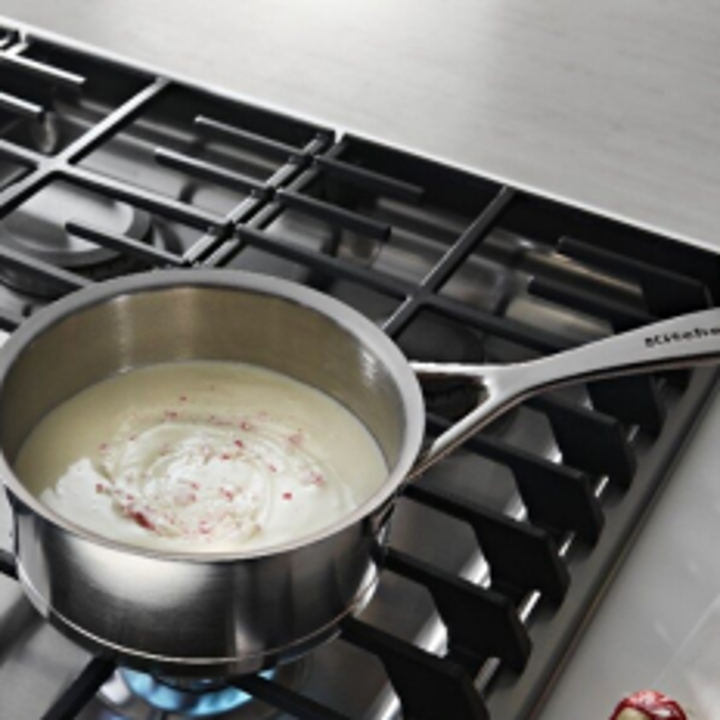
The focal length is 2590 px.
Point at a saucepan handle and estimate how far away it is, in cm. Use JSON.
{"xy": [647, 358], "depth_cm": 100.5}
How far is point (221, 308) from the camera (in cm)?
101.0
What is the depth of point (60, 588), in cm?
92.3
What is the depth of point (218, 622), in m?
0.90
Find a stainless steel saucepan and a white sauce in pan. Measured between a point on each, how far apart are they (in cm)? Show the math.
Stainless steel saucepan: pixel (321, 358), depth ≈ 100.2 cm
White sauce in pan: pixel (203, 457), depth ≈ 97.9 cm
Offset across the image ≈ 6.0 cm
Depth offset = 100.2 − 97.9 = 2.3 cm
Total distance = √(offset across the image² + depth offset²) = √(6.0² + 2.3²) = 6.4 cm
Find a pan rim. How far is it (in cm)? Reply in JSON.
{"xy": [212, 280], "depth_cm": 100.4}
